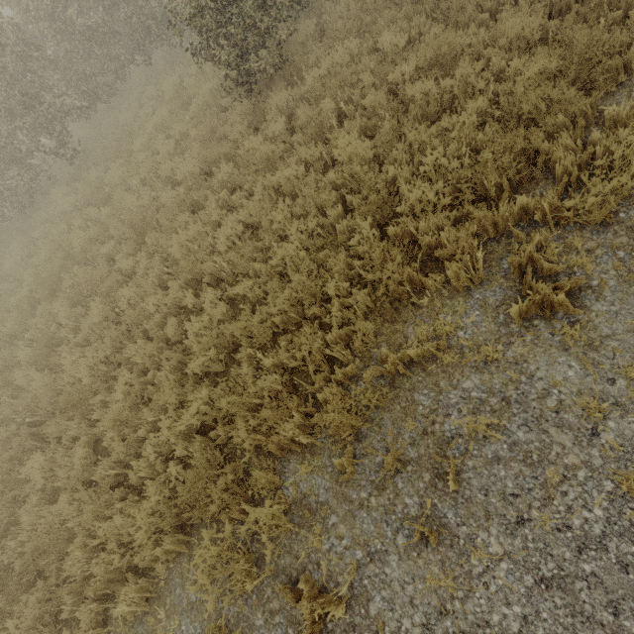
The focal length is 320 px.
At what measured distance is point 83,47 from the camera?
11.6 m

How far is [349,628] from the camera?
2893 mm

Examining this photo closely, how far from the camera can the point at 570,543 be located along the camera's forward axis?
2.52 metres

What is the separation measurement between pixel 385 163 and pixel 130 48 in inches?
629

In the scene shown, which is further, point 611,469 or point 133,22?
point 133,22

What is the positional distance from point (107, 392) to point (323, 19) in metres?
10.8

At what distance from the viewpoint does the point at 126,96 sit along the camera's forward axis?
1319 centimetres

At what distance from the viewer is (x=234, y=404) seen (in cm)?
414

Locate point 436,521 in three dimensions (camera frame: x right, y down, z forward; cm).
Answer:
(111, 190, 295)

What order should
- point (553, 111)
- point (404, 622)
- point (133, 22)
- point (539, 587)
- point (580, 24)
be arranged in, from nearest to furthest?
point (539, 587) < point (404, 622) < point (553, 111) < point (580, 24) < point (133, 22)

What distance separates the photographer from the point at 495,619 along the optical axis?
8.27 ft

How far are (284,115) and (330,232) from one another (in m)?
3.97

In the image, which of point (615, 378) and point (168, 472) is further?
point (168, 472)

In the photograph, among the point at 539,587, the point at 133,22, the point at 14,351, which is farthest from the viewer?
the point at 133,22

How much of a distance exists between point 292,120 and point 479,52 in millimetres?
3988

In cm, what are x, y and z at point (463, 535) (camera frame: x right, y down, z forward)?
(130, 195, 283)

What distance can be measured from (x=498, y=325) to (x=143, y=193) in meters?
9.26

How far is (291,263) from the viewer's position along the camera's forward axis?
5.12m

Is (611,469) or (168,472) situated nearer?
(611,469)

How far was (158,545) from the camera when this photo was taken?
423 centimetres

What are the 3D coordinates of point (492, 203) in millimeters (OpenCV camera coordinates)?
(2147, -1385, 3871)

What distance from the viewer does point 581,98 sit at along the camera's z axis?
3959mm

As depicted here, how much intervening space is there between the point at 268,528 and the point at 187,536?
1.52 metres
